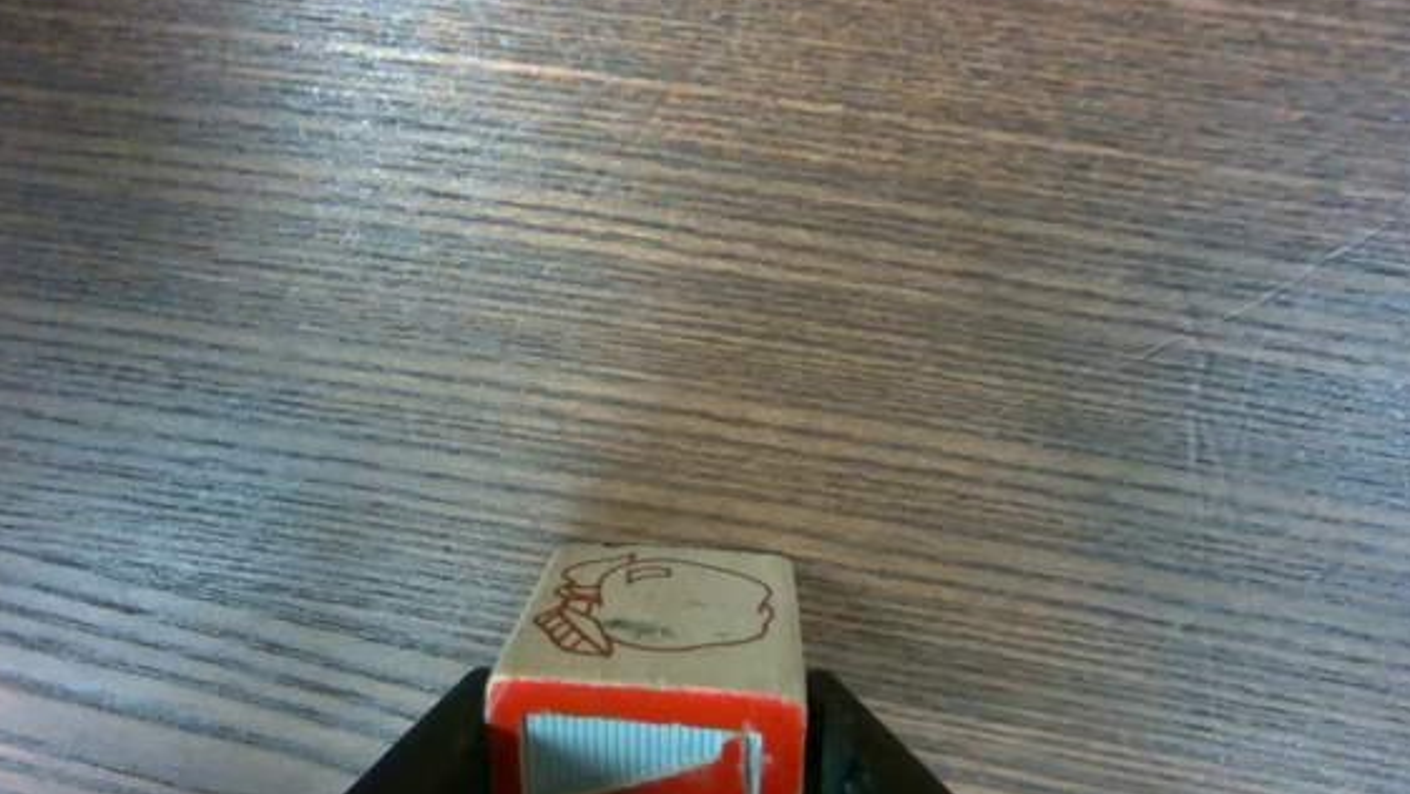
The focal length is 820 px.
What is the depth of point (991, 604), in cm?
10.1
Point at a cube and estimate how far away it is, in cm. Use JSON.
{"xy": [647, 687], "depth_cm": 7.5}
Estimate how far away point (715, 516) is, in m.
0.102
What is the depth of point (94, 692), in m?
0.120
